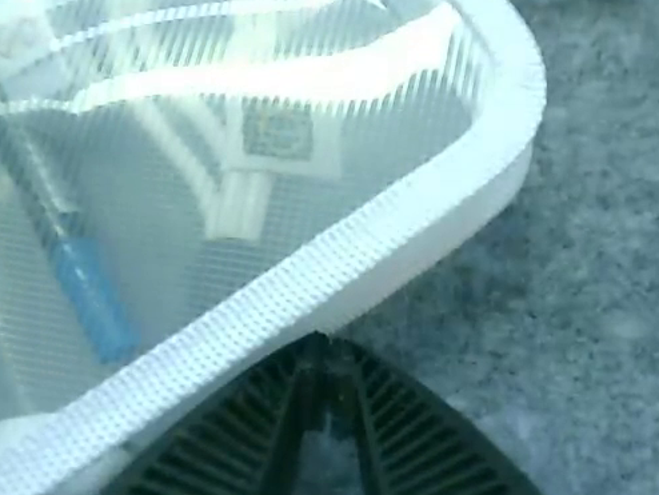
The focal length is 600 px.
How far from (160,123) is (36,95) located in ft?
0.10

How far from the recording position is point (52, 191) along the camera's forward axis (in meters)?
0.14

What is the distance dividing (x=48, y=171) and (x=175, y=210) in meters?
0.03

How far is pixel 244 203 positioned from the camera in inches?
5.51

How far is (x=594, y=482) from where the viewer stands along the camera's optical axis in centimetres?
12.9

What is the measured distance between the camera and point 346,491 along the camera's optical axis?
13.4 cm

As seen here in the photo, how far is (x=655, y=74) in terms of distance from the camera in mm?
139

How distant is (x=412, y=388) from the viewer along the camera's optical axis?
10.6 cm

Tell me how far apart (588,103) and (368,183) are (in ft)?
0.19

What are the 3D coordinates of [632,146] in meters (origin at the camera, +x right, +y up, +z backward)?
(0.072, 0.024, -0.138)

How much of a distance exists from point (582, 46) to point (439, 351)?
8.2 centimetres

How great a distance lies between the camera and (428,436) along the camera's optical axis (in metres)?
0.10

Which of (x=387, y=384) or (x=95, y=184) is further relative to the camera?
(x=95, y=184)

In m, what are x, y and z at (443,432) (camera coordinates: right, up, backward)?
(0.018, -0.030, -0.096)

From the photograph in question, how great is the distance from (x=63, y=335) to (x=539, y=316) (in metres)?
0.11

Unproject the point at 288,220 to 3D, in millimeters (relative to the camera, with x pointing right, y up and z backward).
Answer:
(-9, 6, -138)

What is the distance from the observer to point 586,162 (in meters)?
0.14

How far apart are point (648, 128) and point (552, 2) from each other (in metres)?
0.04

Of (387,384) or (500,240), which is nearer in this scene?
(387,384)

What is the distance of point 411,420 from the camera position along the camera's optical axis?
100 mm

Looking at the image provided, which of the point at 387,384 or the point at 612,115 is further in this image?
the point at 612,115
